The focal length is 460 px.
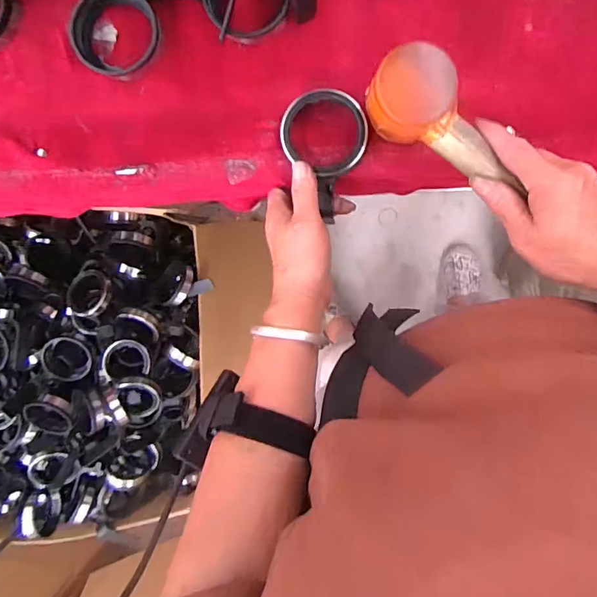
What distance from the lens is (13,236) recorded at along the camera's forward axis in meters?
0.845

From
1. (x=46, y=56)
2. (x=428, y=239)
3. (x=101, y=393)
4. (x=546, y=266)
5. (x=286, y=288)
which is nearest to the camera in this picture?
(x=546, y=266)

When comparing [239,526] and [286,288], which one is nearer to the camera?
[239,526]

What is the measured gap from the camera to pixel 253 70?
1.231 feet

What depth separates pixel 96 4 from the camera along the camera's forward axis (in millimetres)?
370

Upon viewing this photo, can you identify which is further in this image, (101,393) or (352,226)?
(352,226)

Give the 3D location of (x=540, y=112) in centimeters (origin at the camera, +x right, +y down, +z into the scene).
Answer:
(20.8, -16.0, 36.2)

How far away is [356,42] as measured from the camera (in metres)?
0.369

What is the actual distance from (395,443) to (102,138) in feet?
1.172

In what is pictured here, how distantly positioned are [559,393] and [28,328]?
2.540 feet

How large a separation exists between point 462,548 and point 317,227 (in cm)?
23.9

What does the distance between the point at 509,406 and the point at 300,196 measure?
221 millimetres

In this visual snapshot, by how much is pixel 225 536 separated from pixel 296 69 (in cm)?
34.0

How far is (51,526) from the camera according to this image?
35.99 inches

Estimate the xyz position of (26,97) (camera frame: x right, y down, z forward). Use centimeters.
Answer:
(-24.2, -18.3, 41.0)

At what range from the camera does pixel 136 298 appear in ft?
2.565

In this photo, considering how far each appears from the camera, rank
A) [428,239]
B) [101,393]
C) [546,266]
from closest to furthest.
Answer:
[546,266] < [101,393] < [428,239]

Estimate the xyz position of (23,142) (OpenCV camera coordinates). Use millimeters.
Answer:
(-243, -143, 414)

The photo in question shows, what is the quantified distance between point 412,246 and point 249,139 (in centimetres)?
77.6

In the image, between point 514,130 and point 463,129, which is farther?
point 514,130

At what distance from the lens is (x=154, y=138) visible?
0.401 m

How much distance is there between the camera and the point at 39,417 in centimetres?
82.7

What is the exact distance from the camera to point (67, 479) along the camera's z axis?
82.4 centimetres
